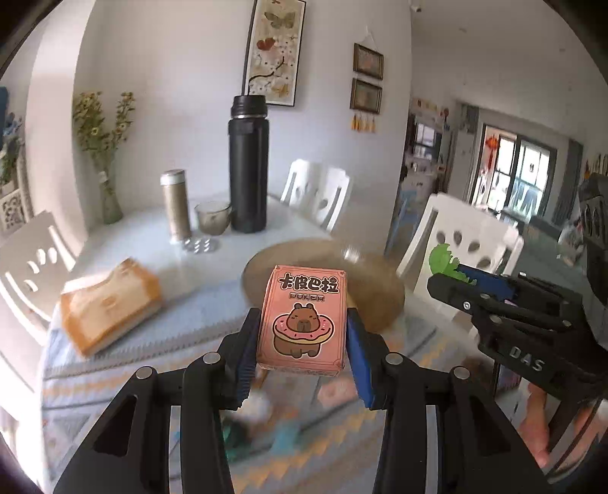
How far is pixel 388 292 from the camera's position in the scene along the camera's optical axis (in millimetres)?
388

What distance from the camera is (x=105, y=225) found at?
0.672m

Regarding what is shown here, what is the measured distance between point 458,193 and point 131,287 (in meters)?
5.605

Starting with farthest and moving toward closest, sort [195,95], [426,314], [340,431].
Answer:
[195,95], [426,314], [340,431]

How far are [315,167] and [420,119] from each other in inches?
144.36

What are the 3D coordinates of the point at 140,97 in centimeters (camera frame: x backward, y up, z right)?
(-58.3, 60.0, -61.7)

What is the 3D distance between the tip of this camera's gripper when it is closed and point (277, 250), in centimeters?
33.0

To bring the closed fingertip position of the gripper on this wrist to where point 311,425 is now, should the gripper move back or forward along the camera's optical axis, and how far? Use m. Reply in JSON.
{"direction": "forward", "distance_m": 0.093}

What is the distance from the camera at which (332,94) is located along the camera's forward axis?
1.031m

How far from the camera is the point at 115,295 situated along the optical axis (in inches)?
10.94

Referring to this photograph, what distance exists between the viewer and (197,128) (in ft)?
2.597

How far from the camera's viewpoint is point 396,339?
0.347 meters

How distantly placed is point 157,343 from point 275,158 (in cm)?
98.1

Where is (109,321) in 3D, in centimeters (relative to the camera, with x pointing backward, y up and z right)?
(-26.3, -10.6, -30.1)

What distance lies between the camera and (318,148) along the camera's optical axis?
1.159 meters

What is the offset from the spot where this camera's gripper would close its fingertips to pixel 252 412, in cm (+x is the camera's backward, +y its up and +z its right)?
(-9.1, -14.9, -5.7)

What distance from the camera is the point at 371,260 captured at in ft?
1.449

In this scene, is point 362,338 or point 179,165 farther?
point 179,165

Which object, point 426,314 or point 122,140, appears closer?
point 426,314

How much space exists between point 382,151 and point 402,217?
29.68 inches

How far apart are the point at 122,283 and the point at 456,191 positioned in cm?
559.7

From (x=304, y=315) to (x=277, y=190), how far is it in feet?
3.636

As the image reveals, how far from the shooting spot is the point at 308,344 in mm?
105

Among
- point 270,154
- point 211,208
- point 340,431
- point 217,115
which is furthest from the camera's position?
point 270,154

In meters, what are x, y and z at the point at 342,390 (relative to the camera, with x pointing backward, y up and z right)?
(-0.259, -0.175, 0.052)

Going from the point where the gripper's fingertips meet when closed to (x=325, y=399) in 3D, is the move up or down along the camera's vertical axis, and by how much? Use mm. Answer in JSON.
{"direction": "down", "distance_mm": 148}

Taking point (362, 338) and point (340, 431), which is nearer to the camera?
point (362, 338)
